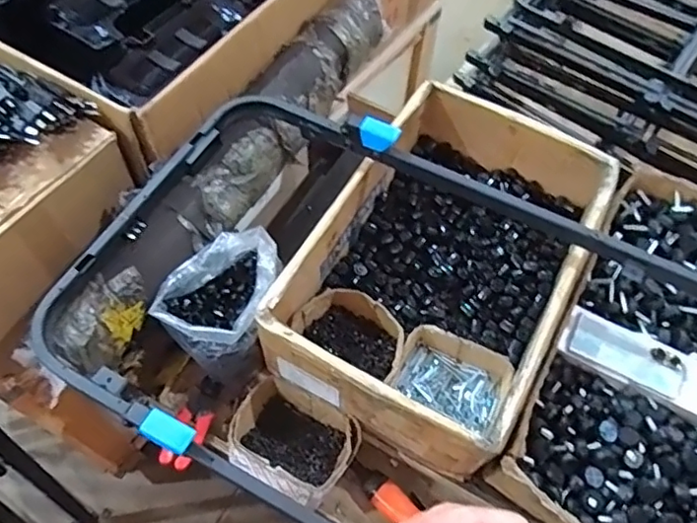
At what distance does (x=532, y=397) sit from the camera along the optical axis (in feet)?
2.393

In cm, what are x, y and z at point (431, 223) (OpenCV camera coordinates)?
(14.4, -6.6, 99.5)

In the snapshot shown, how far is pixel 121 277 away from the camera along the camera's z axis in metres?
0.752

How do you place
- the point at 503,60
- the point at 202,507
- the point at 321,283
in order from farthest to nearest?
1. the point at 503,60
2. the point at 202,507
3. the point at 321,283

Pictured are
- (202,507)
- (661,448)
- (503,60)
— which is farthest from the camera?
(503,60)

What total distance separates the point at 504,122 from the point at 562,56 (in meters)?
0.967

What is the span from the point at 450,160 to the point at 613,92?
0.874 metres

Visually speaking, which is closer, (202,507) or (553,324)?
(553,324)

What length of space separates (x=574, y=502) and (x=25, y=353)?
0.728 metres

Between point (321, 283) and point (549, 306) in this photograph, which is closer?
point (549, 306)

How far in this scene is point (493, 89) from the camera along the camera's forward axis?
1892mm

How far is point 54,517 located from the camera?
4.473 feet

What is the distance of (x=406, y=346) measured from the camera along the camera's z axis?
83.8cm

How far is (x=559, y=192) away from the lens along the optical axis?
3.333 feet

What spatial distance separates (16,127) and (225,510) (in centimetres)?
103.3

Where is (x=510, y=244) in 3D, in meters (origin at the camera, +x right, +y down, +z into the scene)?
(0.267, -0.028, 0.946)

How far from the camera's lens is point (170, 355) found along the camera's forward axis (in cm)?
92.3

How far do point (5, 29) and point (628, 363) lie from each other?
1.184 meters

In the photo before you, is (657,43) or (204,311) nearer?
(204,311)

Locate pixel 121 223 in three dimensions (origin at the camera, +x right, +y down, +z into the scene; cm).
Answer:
(-29.8, -5.0, 76.2)

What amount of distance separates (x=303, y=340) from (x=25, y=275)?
0.404 metres

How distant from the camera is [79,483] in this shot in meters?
1.383

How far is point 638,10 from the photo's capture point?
1.891m
